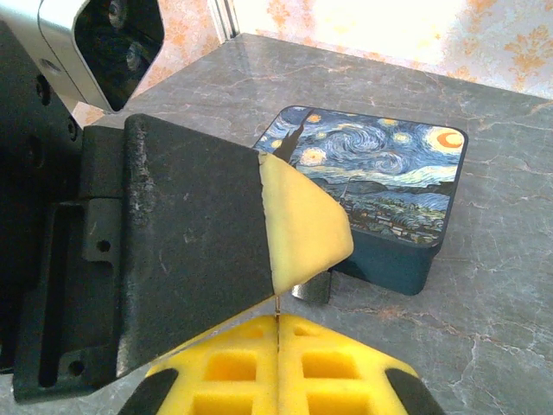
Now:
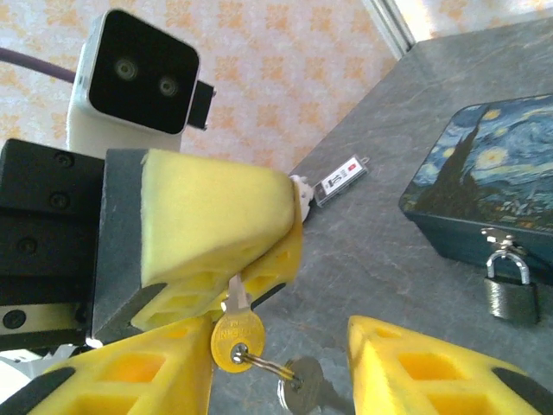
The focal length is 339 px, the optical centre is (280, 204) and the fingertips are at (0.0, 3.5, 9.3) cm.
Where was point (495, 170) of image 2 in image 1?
[316, 168]
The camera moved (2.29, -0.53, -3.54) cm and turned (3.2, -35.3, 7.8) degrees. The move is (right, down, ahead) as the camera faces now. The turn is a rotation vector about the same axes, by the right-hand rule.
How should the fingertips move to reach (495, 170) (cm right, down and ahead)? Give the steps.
In image 1: (316, 168)
Lens distortion: small
Corrected for the turn = (316, 168) rotated by (-3.2, 35.3, -7.8) degrees = (570, 156)
Parallax in x = 570 - 495 = 75 px
Pixels from centre = 570 - 280 = 290 px
Depth = (focal length * move right - pixels from centre * move ahead) / parallax = (339 * 2.29 - 290 * (-3.54)) / 75 = (776.31 - (-1026.6)) / 75 = 1802.91 / 75 = 24.0 cm
Right of the camera ≈ 15.4 cm
Down from the camera ≈ -2.4 cm
From the fingertips = (right, down, depth) - fingertips = (15.4, -2.4, 24.0) - (0.0, 3.5, 9.3) = (15.4, -5.9, 14.7) cm
Between the fingers? no
